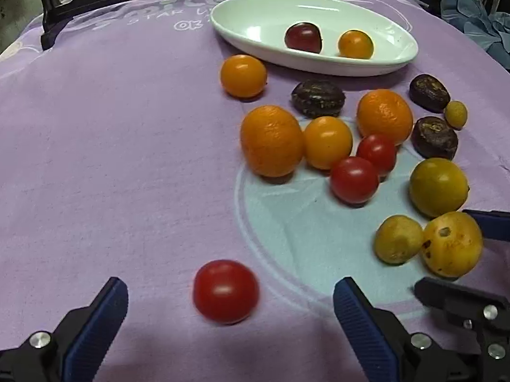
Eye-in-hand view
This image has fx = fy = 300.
To make the lone red tomato near (226, 292) as far from the camera as the small orange near (356, 44), which way would the lone red tomato near (226, 292) need to move, toward the camera or away from the camera? Away from the camera.
If you stood in front of the camera looking at it, would the small orange near (356, 44) be on your left? Yes.
With a depth crop keeping only points farther than some threshold, which of the dark red fruit near (303, 37) or the lone red tomato near (226, 292) could be kept while the other is removed? The dark red fruit.
Would a hand coming straight in from the left edge of the frame pass the lone red tomato near (226, 292)'s horizontal position before reaching the dark red fruit near (303, 37)'s? Yes.
